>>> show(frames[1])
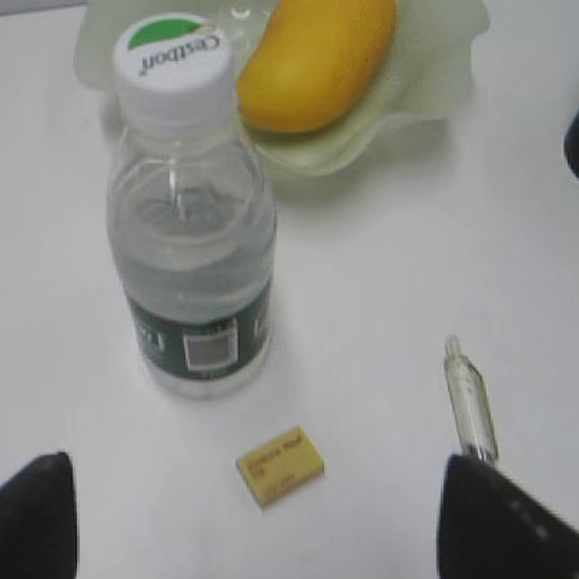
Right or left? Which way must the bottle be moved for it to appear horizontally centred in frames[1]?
right
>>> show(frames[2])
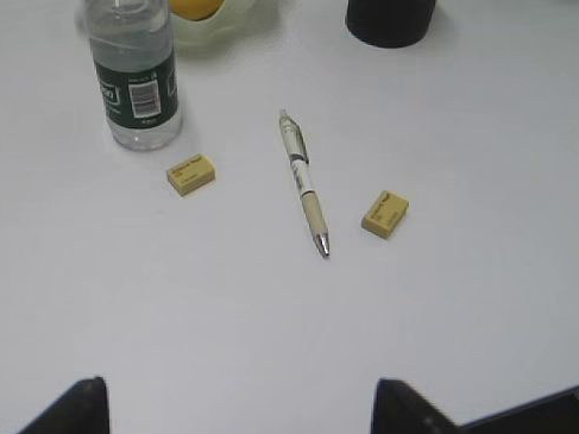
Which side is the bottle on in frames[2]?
left
